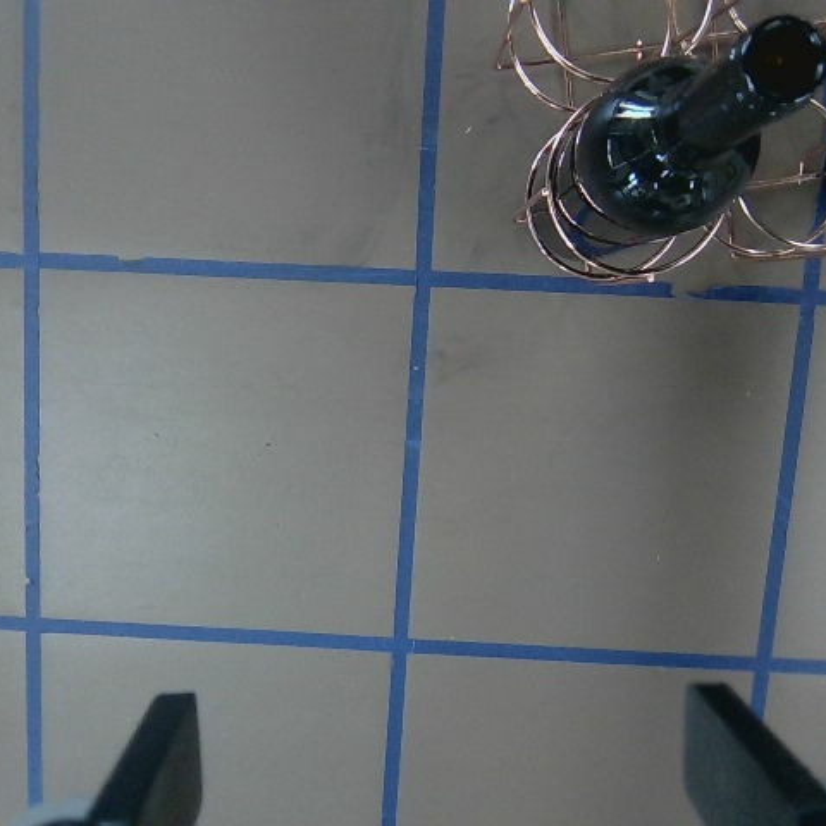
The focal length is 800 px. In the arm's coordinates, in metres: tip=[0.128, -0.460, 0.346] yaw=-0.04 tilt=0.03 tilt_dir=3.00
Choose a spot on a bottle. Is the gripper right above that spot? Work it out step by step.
Bottle: pixel (666, 150)
Where the gripper would land: (414, 454)
Error right in the image ≈ 0.095 m
Error up in the image ≈ 0.144 m
Image right, in the arm's axes = (cos(yaw), sin(yaw)) = (cos(-0.04), sin(-0.04)) = (0.999, -0.040)
Image up, in the arm's axes = (-sin(yaw), cos(yaw)) = (0.040, 0.999)
Move = error right * image right + error up * image up = 0.095 * (0.999, -0.040) + 0.144 * (0.040, 0.999) = (0.101, 0.140) m
New position = tip + move = (0.128, -0.460) + (0.101, 0.140) = (0.229, -0.320) m
Length of the move = sqrt(0.101^2 + 0.140^2) = 0.173 m
Lined up (within 0.02 m)? 0.173 >= 0.02, so no
